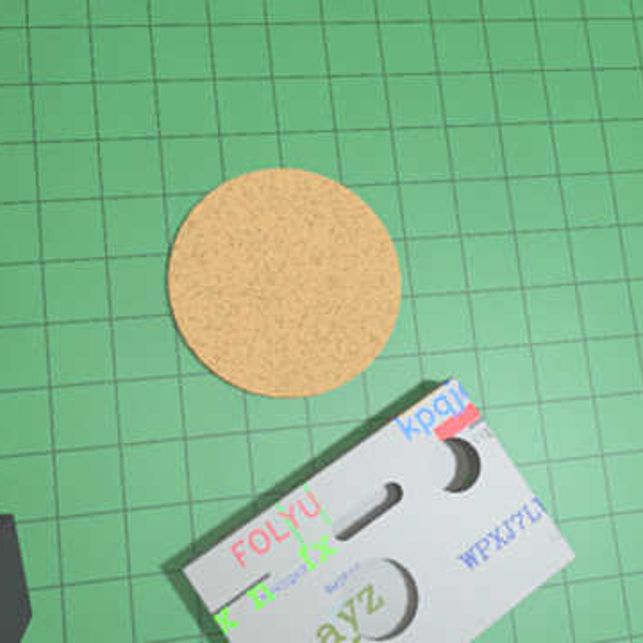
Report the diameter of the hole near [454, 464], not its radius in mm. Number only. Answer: 23
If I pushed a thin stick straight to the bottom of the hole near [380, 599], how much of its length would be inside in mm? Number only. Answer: 7
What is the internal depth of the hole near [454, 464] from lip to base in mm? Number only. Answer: 16
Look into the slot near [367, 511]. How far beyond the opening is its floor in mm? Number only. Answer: 11
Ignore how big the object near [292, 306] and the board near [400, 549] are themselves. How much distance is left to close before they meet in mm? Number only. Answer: 23
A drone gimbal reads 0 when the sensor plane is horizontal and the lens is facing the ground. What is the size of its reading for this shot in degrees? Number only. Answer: 14
